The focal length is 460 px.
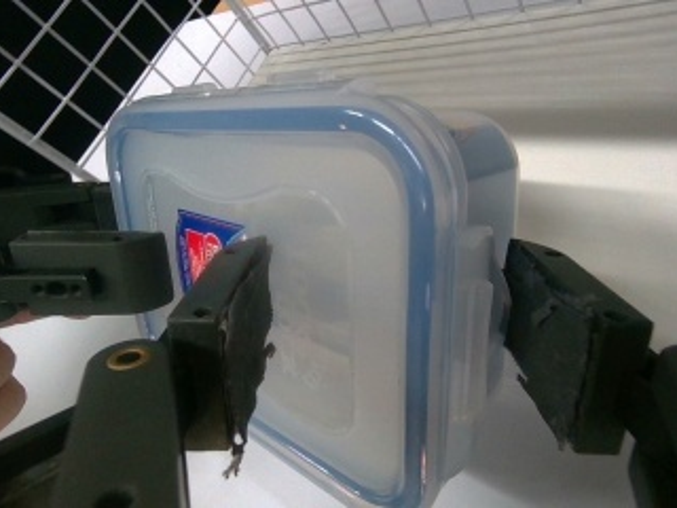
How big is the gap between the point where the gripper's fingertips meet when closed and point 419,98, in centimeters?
14.5

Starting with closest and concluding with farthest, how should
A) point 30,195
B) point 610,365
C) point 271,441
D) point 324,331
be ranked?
1. point 610,365
2. point 324,331
3. point 271,441
4. point 30,195

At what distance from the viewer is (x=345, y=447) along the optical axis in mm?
94

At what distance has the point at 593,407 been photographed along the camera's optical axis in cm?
7.0

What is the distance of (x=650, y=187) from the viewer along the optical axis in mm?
148

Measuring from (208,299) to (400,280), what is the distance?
0.102ft

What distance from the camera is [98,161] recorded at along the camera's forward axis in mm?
447

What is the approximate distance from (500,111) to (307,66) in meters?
0.150

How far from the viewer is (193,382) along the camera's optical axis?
0.069m

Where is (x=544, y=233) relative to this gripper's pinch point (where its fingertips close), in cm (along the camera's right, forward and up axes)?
(6.2, 4.7, 1.3)

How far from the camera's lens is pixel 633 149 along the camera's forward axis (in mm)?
157

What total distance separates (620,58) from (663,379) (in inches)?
6.39

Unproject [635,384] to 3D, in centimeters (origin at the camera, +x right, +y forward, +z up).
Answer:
(4.3, 6.6, -1.9)

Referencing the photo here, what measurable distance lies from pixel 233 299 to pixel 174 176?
0.070 m

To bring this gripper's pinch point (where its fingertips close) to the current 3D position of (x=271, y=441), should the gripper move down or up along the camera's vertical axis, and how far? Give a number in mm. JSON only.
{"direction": "down", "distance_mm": 43}

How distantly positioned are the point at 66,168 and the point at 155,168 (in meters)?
0.152

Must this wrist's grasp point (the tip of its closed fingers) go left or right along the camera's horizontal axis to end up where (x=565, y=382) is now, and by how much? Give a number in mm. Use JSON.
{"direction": "right", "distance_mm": 27}

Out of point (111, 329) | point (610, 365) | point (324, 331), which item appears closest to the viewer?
point (610, 365)

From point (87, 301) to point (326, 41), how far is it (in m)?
0.243

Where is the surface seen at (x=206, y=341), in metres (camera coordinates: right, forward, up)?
(-0.019, 0.067, -0.013)

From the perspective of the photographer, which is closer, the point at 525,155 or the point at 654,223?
the point at 654,223

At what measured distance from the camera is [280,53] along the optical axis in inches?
13.01

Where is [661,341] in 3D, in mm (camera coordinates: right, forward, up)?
(90, 126, -24)

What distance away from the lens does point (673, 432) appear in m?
0.055

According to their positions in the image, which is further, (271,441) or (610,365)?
(271,441)

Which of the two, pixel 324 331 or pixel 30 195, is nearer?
pixel 324 331

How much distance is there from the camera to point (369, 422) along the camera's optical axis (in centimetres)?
8.8
